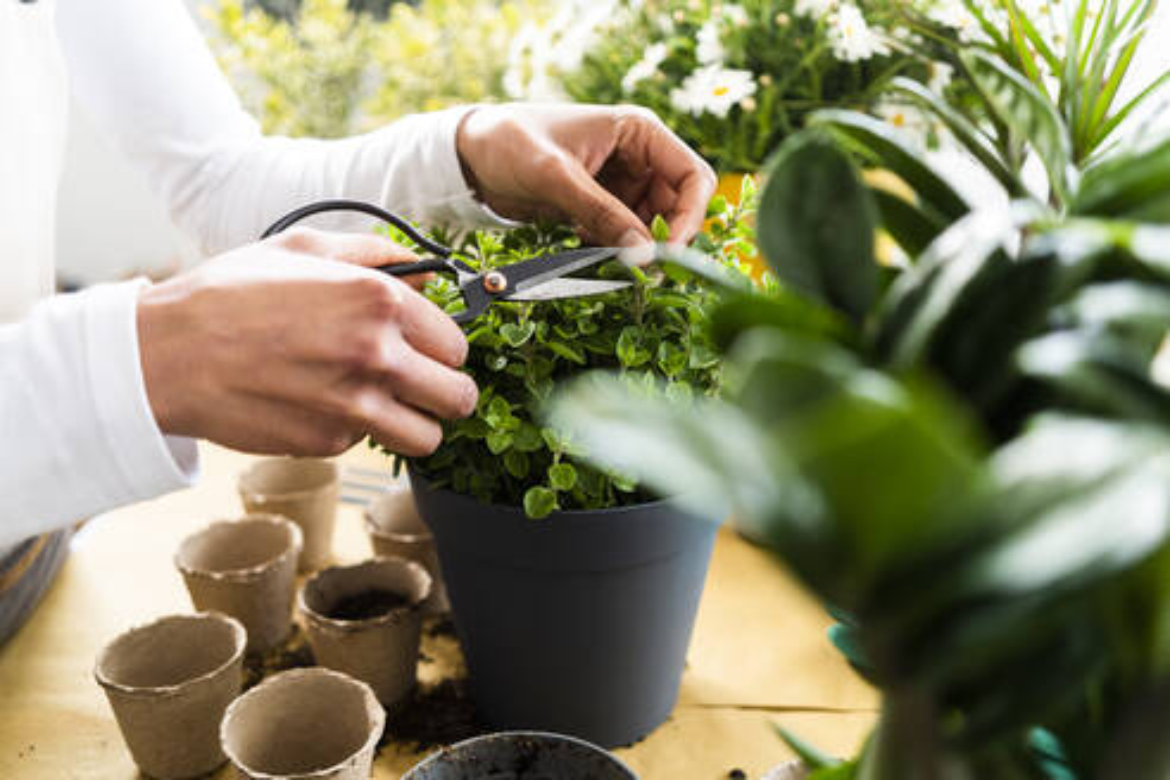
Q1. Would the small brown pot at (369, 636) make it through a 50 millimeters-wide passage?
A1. no

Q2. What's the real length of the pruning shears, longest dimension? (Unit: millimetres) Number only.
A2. 170

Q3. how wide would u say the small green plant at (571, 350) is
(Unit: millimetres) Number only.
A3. 203

